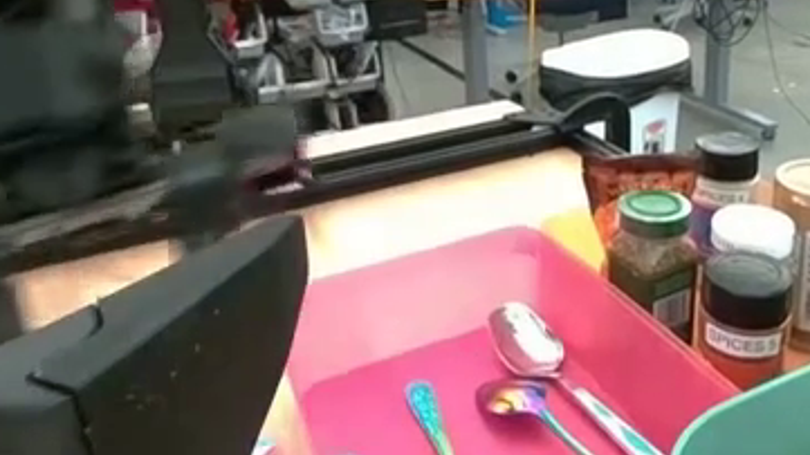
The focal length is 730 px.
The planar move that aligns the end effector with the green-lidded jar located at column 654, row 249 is 8.2 centimetres right and 16.6 centimetres down.
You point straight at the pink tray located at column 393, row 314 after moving 7.8 centimetres left and 23.2 centimetres down.
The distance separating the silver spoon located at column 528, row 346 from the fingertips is 37.3 centimetres.
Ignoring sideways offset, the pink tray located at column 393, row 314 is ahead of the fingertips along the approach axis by 30.6 centimetres.
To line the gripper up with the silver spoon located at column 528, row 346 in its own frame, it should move 1.0 centimetres right and 24.0 centimetres down.
